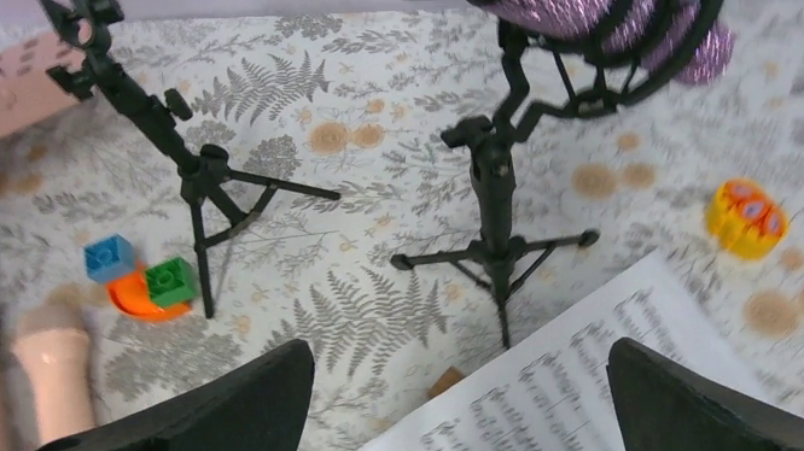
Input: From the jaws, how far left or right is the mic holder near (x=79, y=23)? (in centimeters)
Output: left by 22.6
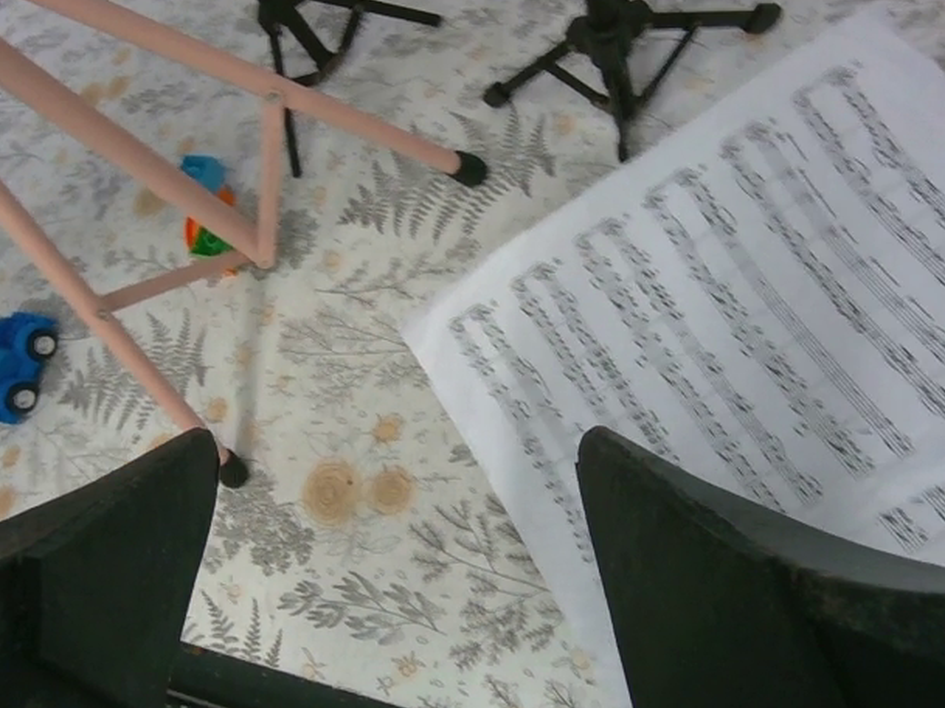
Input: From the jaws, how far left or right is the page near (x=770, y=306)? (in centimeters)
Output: right by 18.9
